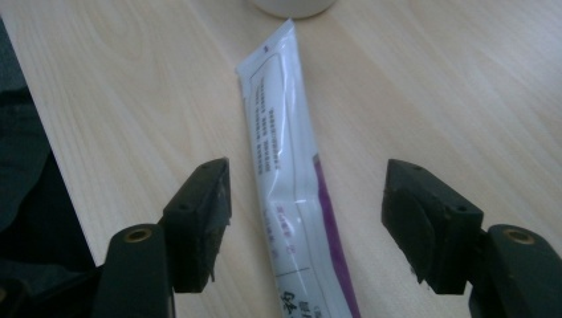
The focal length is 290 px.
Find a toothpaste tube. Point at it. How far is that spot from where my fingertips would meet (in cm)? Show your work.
Where the fingertips would meet: pixel (303, 181), depth ≈ 11.2 cm
Toothpaste tube: pixel (292, 172), depth ≈ 12.5 cm
Ahead = object depth - fingertip depth = 12.5 - 11.2 = 1.3 cm
Right of the fingertips ≈ -0.4 cm
Down from the fingertips ≈ -0.3 cm
Distance = sqrt(ahead^2 + right^2 + down^2) = sqrt(1.3^2 + (-0.4)^2 + (-0.3)^2) = 1.4 cm
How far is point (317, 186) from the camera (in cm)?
13.1
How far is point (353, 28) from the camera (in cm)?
19.3
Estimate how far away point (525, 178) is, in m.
0.16
